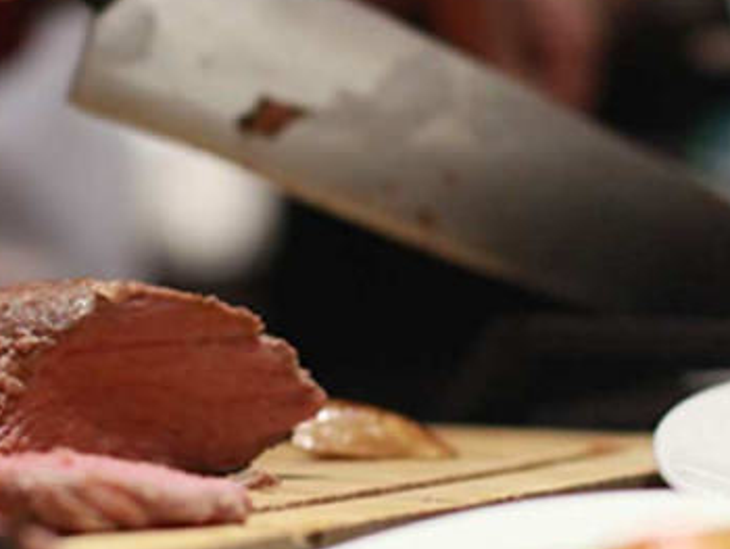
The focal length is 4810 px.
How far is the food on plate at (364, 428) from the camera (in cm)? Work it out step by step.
Endpoints: (291, 444), (457, 451)
True size ≈ 3.5 cm
Size in pixels = √((457 − 291)² + (451 − 444)²) = 166 px
Distance = focal length × true size ÷ size in pixels = 4810 × 3.5 ÷ 166 = 101.4 cm
